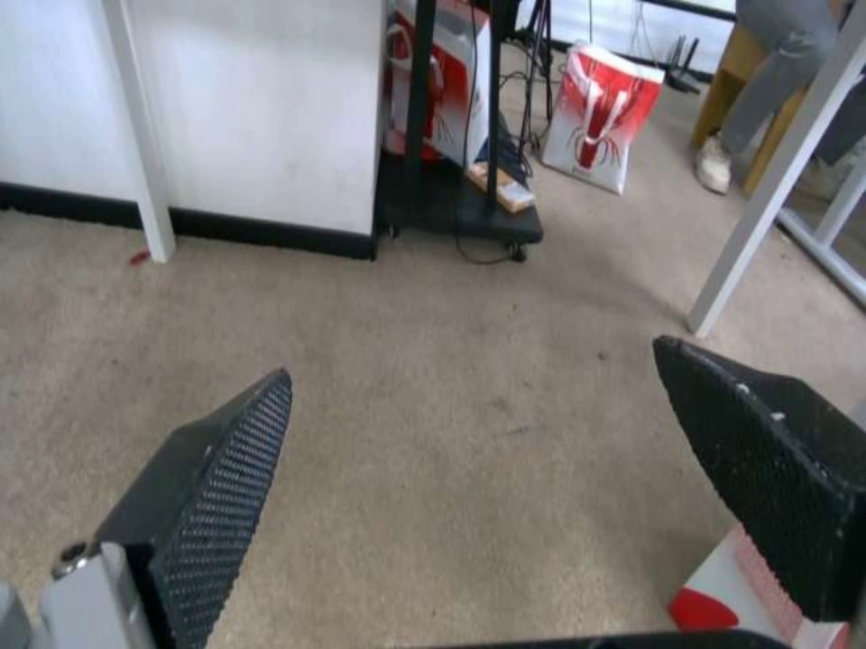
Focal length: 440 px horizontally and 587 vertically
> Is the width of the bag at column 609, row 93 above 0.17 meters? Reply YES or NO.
YES
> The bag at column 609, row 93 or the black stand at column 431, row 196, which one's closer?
black stand
